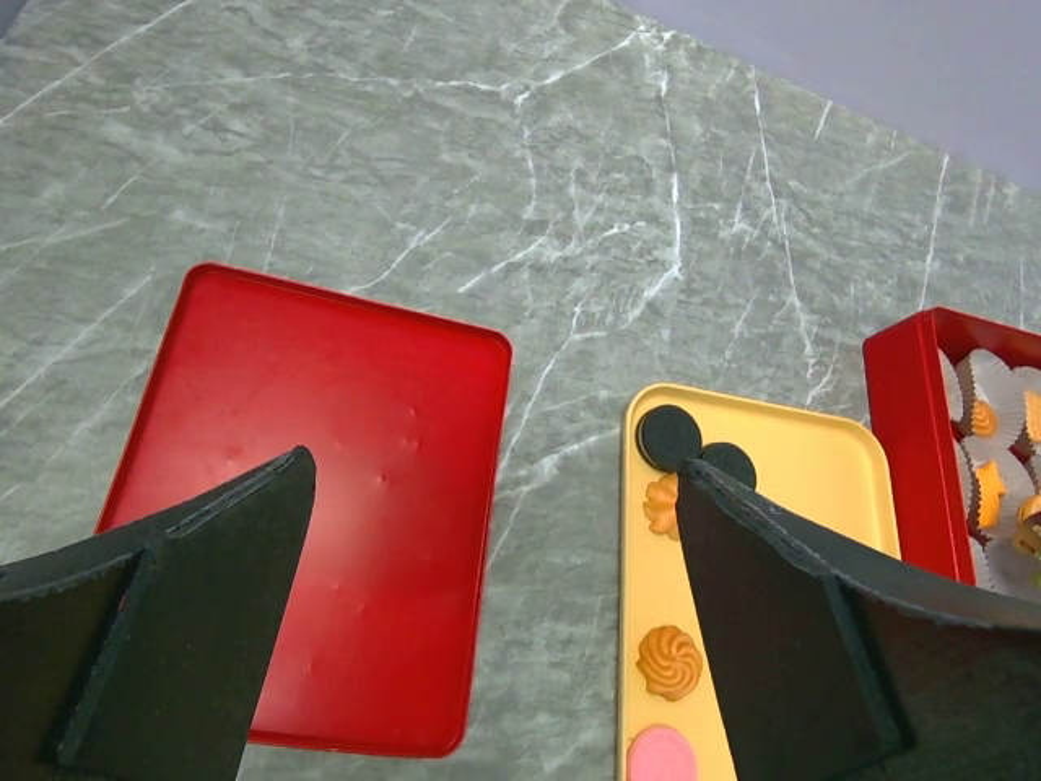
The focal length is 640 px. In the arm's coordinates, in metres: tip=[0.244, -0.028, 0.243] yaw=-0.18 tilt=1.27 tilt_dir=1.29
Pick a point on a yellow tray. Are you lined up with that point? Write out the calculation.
Yellow tray: pixel (822, 467)
Spot straight below the gripper: (372, 569)
Error right in the image ~ 0.319 m
Error up in the image ~ 0.088 m
Image right, in the arm's axes = (cos(yaw), sin(yaw)) = (cos(-0.18), sin(-0.18)) = (0.984, -0.179)
Image up, in the arm's axes = (-sin(yaw), cos(yaw)) = (0.179, 0.984)
Move = error right * image right + error up * image up = 0.319 * (0.984, -0.179) + 0.088 * (0.179, 0.984) = (0.330, 0.029) m
Target = tip + move = (0.244, -0.028) + (0.330, 0.029) = (0.574, 0.001) m
Distance to move = sqrt(0.330**2 + 0.029**2) = 0.331 m
Lined up (within 0.02 m)? 0.331 >= 0.02, so no
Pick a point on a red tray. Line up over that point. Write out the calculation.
Red tray: pixel (269, 365)
Spot straight below the gripper: (372, 569)
Error right in the image ~ -0.071 m
Error up in the image ~ 0.112 m
Image right, in the arm's axes = (cos(yaw), sin(yaw)) = (cos(-0.18), sin(-0.18)) = (0.984, -0.179)
Image up, in the arm's axes = (-sin(yaw), cos(yaw)) = (0.179, 0.984)
Move = error right * image right + error up * image up = -0.071 * (0.984, -0.179) + 0.112 * (0.179, 0.984) = (-0.050, 0.123) m
Target = tip + move = (0.244, -0.028) + (-0.050, 0.123) = (0.194, 0.095) m
Distance to move = sqrt((-0.050)**2 + 0.123**2) = 0.133 m
Lined up before the move (within 0.02 m)? 0.133 >= 0.02, so no
